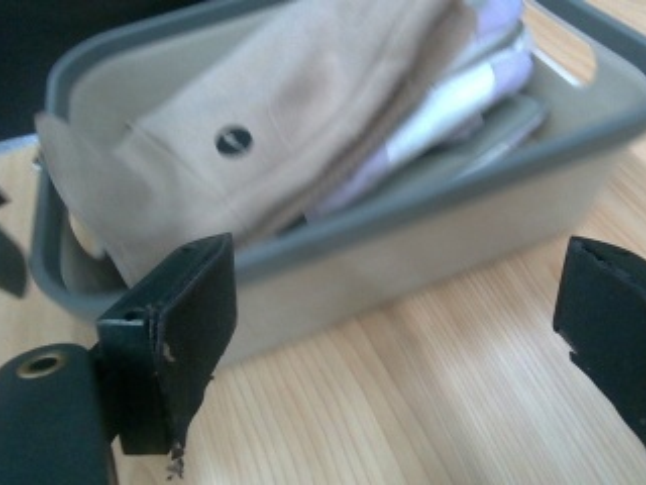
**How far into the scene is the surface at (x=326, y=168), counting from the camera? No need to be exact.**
0.20 metres.

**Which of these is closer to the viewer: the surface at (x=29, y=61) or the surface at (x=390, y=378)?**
The surface at (x=390, y=378).

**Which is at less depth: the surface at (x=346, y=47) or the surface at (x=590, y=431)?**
The surface at (x=590, y=431).

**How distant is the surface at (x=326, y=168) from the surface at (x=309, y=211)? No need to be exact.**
0.02 metres.

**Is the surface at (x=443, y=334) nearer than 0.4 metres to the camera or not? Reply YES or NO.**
YES.

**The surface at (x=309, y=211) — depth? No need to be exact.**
0.20 metres.

